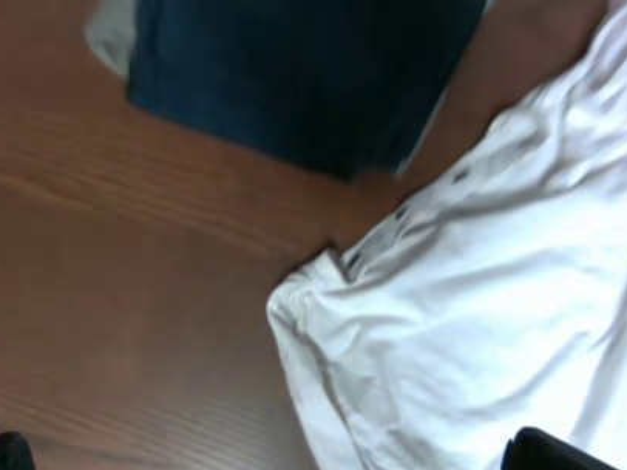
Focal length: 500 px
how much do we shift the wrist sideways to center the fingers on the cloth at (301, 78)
right 0.9 inches

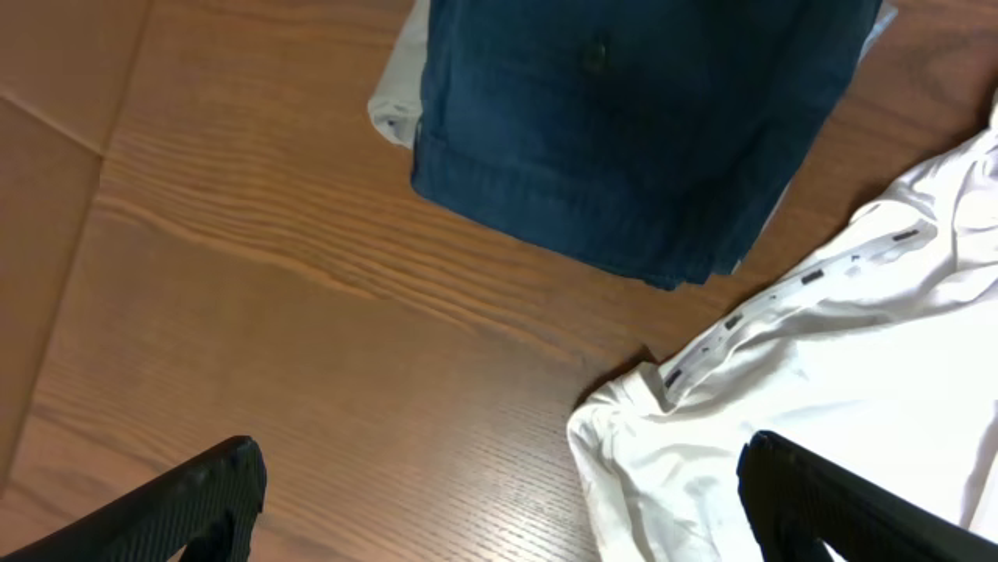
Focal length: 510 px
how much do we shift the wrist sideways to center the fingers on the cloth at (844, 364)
right 8.3 inches

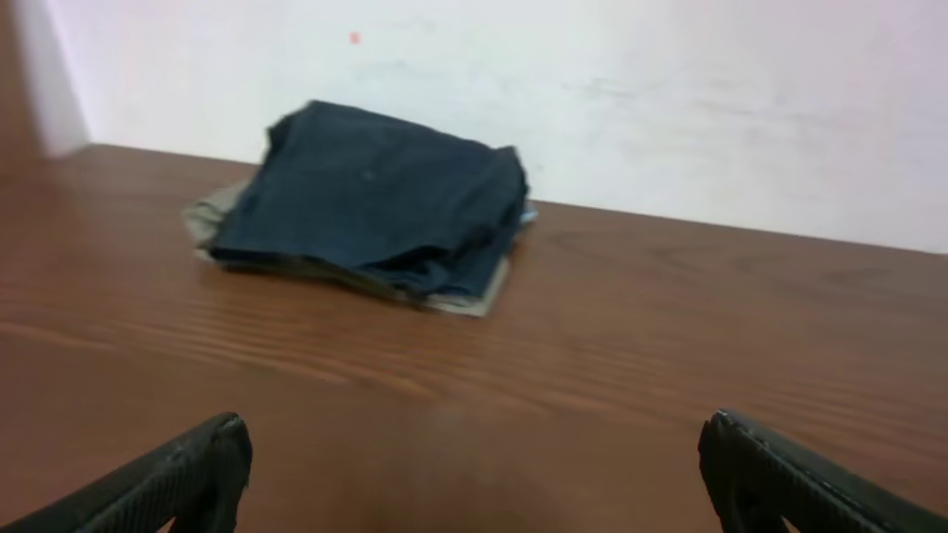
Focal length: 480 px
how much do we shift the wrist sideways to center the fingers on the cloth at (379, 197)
left 3.4 inches

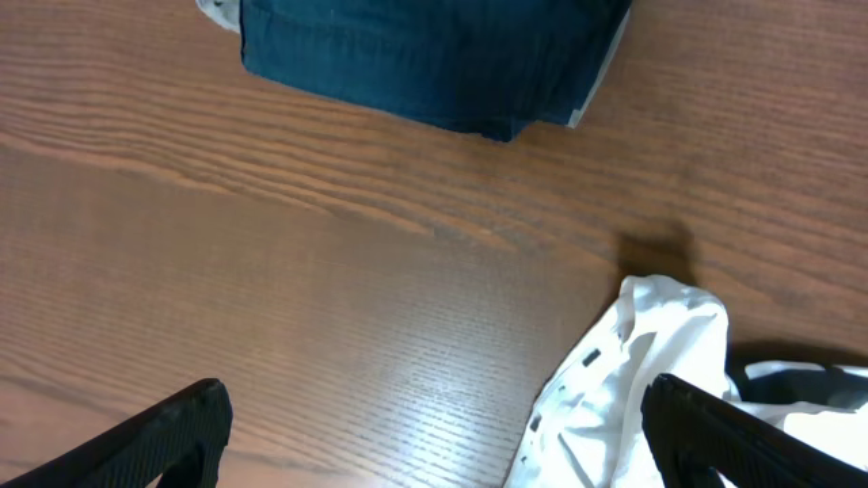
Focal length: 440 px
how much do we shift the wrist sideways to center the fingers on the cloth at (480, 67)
right 1.0 inches

